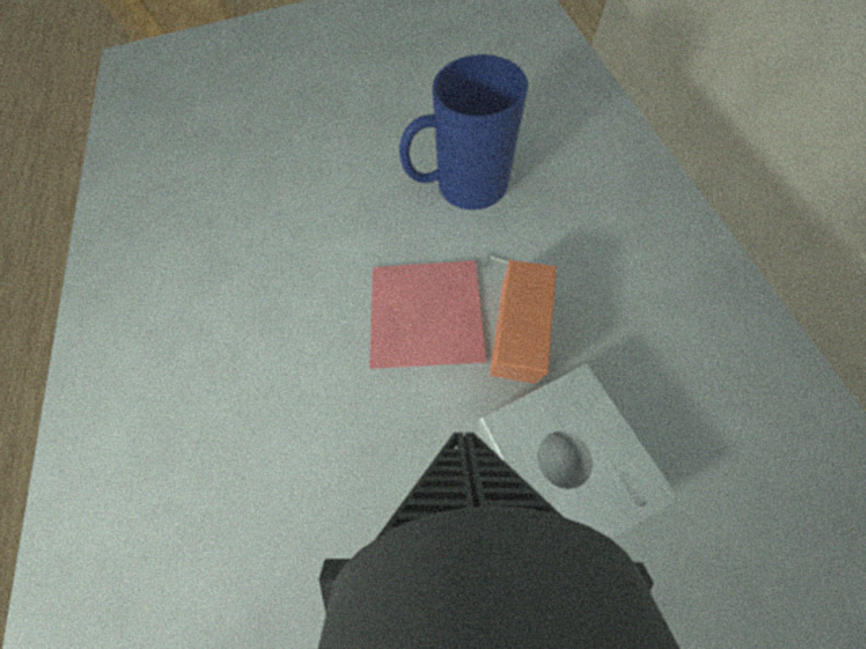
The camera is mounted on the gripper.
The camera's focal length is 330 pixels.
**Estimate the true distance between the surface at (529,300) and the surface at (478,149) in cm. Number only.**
13.7

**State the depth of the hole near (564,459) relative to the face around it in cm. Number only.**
3.4

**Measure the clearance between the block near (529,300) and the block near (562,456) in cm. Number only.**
0.6

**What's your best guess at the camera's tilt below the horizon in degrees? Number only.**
69

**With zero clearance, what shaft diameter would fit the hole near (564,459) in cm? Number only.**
3.7

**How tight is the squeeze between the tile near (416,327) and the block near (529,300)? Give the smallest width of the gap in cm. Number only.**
0.5

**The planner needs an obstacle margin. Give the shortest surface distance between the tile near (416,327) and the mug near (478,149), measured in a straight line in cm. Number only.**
6.4

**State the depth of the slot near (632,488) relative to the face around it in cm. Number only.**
0.3

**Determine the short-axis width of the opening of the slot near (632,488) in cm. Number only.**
1.0

